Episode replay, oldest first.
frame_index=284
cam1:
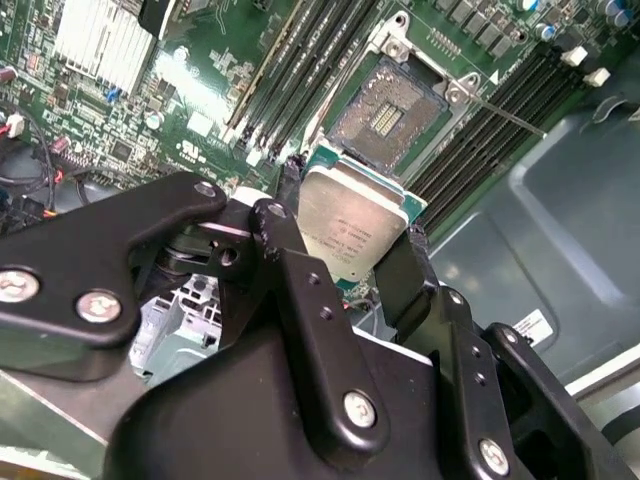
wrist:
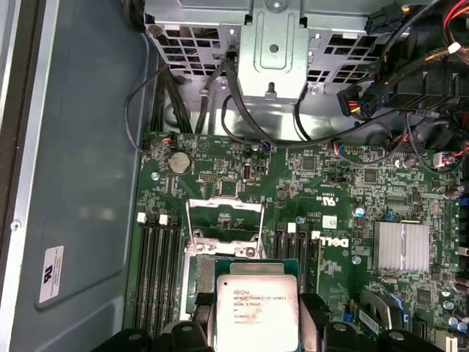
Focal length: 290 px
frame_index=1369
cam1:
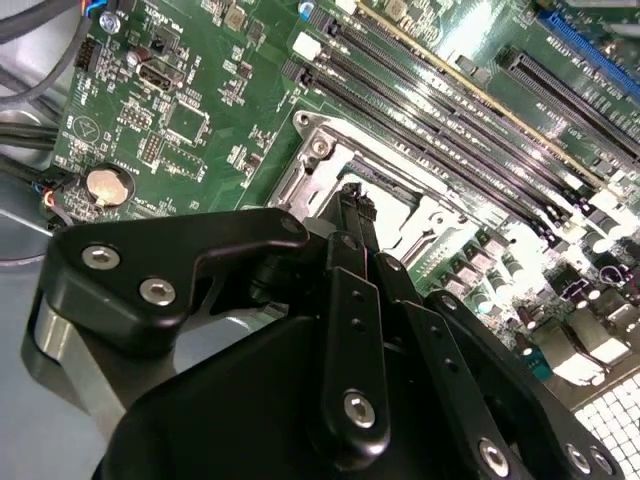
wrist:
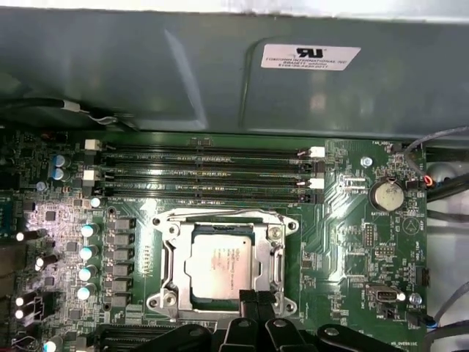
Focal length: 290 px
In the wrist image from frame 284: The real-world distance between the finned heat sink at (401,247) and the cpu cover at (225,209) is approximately 16.0cm.
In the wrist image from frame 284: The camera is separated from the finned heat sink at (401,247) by 25.2cm.
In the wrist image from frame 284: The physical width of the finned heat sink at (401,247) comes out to 4.6cm.
